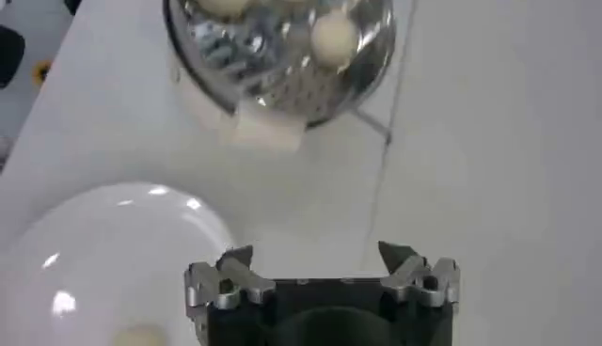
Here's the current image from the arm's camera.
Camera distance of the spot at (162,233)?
46.8 centimetres.
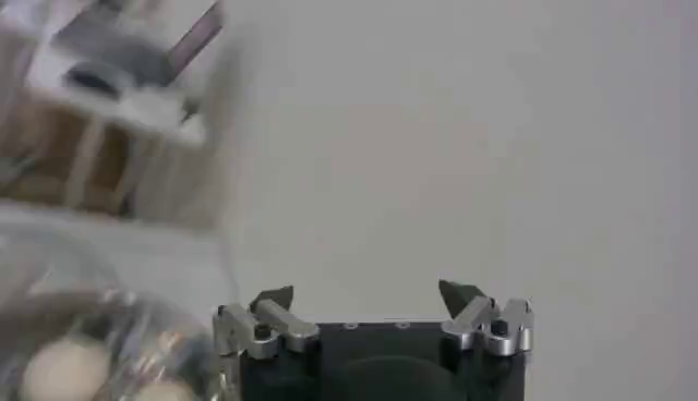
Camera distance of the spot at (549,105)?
40.4 centimetres.
